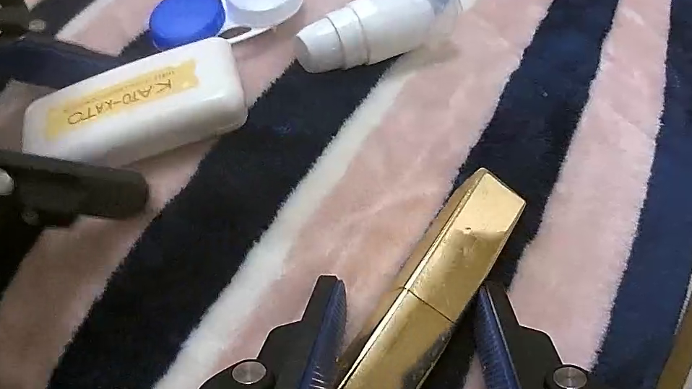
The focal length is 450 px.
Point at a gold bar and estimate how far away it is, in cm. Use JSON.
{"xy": [430, 316], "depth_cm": 10.9}
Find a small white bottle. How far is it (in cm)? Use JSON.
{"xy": [375, 35], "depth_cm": 15.0}
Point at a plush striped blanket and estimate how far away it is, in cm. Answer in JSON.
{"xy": [549, 92], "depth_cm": 16.9}
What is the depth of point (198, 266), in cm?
12.1
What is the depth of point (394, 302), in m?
0.111
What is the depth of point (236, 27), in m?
0.155
